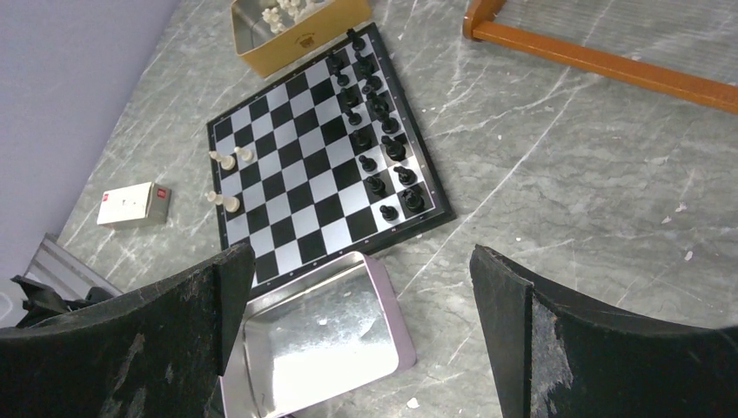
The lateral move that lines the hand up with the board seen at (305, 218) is 3.0 in left.
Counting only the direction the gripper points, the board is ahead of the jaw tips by 7.4 in.
